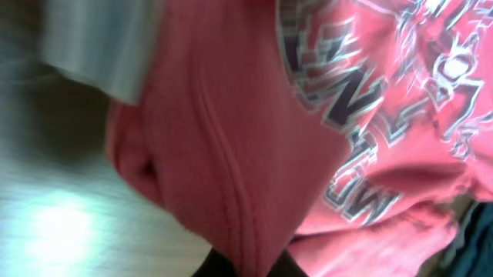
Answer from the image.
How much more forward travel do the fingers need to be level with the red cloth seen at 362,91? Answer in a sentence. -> Only counting the approach direction, the red cloth seen at 362,91 is forward of the fingertip plane by 7.4 centimeters.
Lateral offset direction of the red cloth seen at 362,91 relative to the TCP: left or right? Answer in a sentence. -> With the gripper as reference, the red cloth seen at 362,91 sits to the right.
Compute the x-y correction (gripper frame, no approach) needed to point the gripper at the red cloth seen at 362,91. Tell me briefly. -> You'd move 6.8 centimeters right and 3.2 centimeters up.
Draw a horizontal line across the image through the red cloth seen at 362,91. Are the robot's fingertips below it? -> Yes.
